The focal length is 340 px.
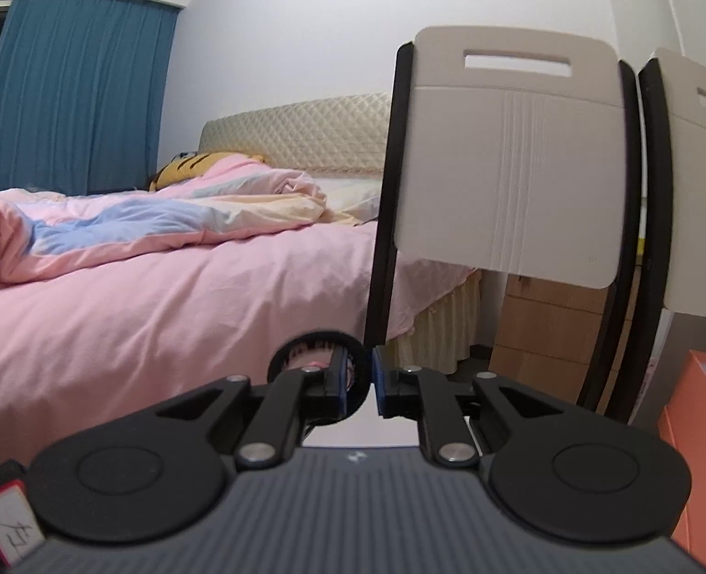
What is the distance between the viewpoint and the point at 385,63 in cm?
131.7

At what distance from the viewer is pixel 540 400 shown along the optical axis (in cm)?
7.4

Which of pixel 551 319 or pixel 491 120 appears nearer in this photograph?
pixel 491 120

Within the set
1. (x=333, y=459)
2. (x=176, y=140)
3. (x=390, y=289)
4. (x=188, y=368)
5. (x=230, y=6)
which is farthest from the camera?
(x=176, y=140)

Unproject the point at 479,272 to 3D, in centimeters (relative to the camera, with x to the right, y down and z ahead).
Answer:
(43.8, -4.8, 112.2)

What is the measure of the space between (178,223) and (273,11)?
2.07m

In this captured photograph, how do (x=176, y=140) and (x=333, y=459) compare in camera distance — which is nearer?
(x=333, y=459)

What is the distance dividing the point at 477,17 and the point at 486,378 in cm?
158.3

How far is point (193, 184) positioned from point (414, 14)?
4.100 feet

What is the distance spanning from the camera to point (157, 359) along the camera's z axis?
25.6 cm

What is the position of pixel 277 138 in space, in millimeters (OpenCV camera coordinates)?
(-388, -749, 1585)

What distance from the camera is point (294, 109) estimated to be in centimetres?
153.0

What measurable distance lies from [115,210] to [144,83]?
2.93 m

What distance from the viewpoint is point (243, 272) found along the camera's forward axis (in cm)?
37.8

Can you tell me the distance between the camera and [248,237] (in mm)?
548

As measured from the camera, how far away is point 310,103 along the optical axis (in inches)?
58.30

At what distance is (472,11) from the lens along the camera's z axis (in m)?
1.04

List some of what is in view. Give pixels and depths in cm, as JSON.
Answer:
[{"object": "white chair", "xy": [504, 167], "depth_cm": 37.7}, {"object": "bed", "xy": [178, 282], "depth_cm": 32.1}]
